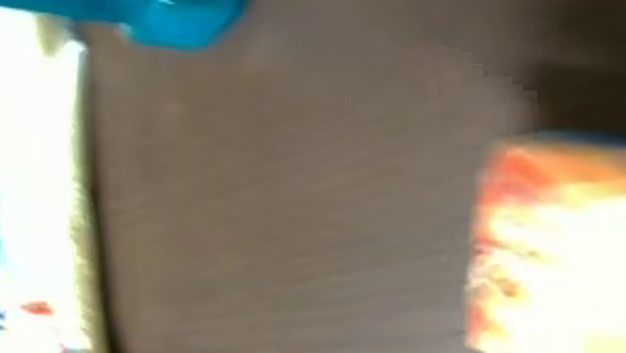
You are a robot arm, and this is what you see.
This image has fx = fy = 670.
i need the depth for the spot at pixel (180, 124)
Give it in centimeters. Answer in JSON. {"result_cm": 24.7}
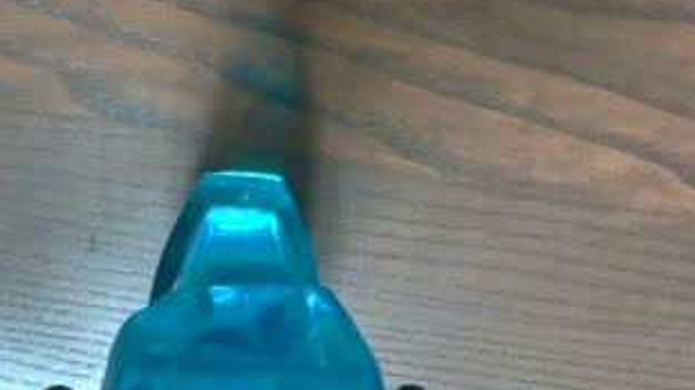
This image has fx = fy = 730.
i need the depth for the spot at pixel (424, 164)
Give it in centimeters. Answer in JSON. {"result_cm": 21.4}
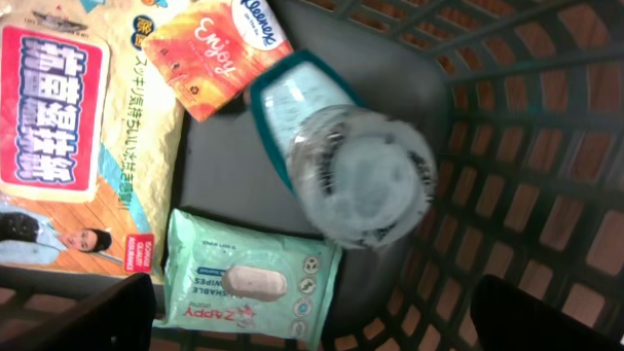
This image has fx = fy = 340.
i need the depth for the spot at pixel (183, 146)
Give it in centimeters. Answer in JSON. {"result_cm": 23.5}
